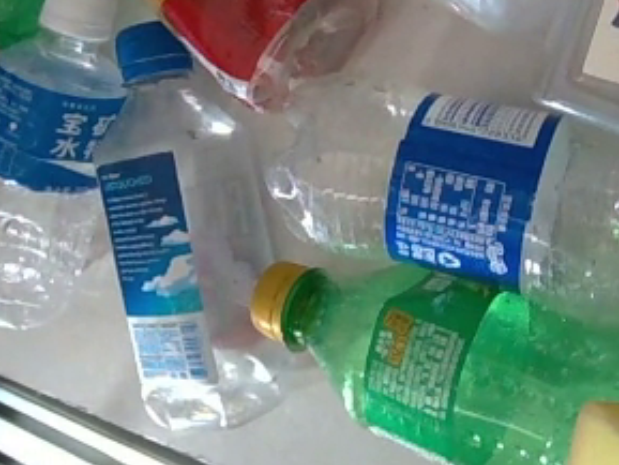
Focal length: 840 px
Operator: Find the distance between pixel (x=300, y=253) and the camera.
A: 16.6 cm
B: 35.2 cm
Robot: B: 35.2 cm
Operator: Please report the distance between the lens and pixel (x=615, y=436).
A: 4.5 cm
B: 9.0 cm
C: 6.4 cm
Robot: B: 9.0 cm
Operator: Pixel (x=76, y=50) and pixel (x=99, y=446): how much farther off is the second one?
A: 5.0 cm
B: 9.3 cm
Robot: B: 9.3 cm
